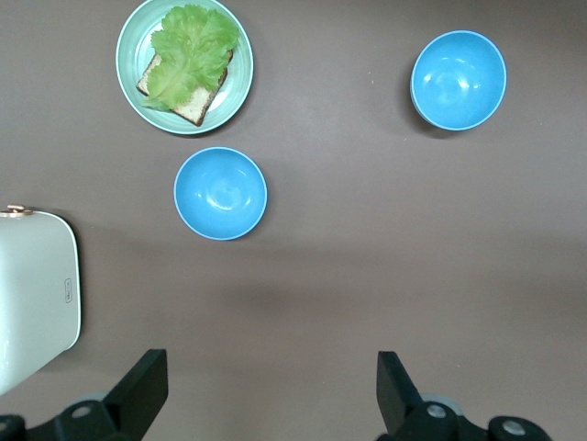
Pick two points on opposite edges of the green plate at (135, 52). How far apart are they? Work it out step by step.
Actual span ≈ 19.9 cm
Opposite edges: (116, 67), (252, 67)
Apparent span = 252 − 116 = 136 px
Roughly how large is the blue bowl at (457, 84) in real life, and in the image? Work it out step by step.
Actual span ≈ 13.6 cm
Opposite edges: (458, 30), (458, 130)
Apparent span = 130 − 30 = 100 px
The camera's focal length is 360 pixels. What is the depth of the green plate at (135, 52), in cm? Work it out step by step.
Depth = focal length × actual span / apparent span = 360 × 19.9 / 136 = 52.7 cm
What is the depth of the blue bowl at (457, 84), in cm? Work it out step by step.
Depth = focal length × actual span / apparent span = 360 × 13.6 / 100 = 49.0 cm
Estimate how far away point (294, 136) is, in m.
0.556
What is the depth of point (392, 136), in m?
0.557
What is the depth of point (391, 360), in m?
0.136
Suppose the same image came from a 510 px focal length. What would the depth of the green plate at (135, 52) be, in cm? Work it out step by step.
Depth = focal length × actual span / apparent span = 510 × 19.9 / 136 = 74.6 cm
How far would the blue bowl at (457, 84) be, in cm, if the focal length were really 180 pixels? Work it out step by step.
Depth = focal length × actual span / apparent span = 180 × 13.6 / 100 = 24.5 cm
